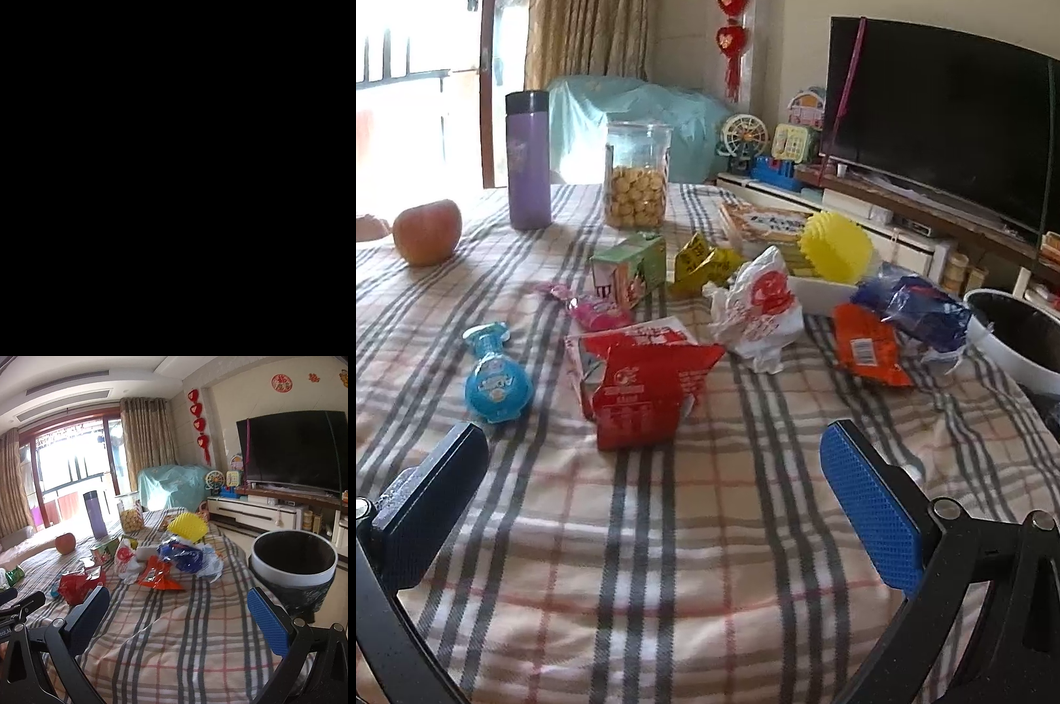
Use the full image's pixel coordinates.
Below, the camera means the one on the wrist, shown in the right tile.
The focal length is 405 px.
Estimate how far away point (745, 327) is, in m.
0.291
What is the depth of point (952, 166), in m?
1.201
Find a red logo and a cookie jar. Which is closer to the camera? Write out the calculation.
Red logo: at (772, 291), depth ≈ 28.6 cm
Cookie jar: at (637, 183), depth ≈ 53.2 cm
Depths: 28.6 < 53.2
Closer: red logo
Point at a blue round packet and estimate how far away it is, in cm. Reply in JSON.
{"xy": [494, 382], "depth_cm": 24.2}
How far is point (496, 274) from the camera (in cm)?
40.3
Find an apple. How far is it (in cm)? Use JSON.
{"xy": [427, 232], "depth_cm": 41.4}
